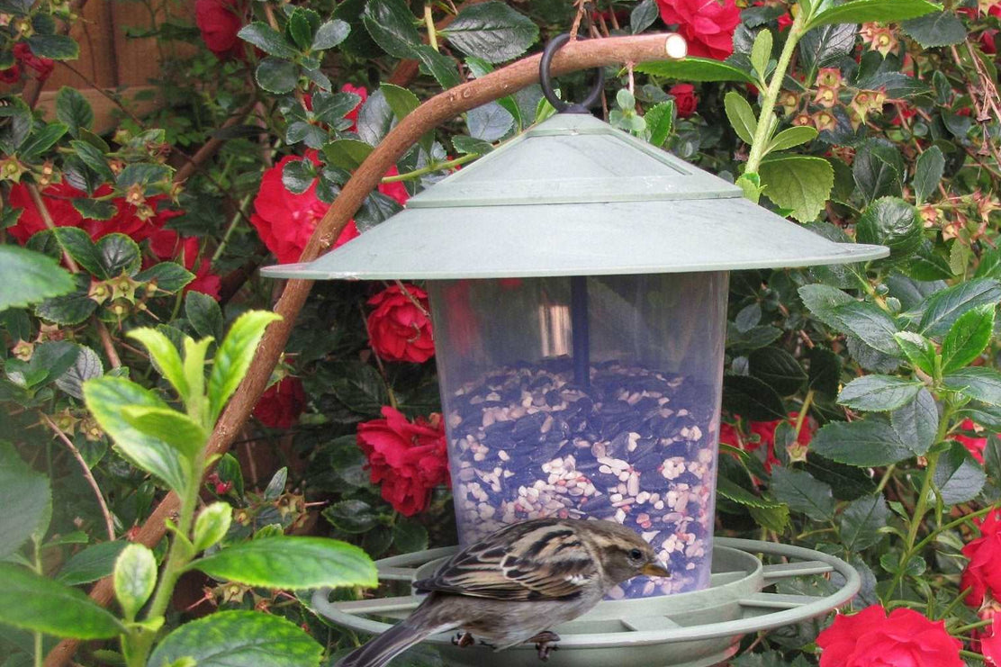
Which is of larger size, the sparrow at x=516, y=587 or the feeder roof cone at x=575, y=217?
the feeder roof cone
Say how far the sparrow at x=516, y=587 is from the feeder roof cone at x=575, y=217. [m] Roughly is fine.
about 0.15 m
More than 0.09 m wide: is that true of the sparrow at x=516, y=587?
no
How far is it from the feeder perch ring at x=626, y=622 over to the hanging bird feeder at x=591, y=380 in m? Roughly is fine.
about 0.11 m
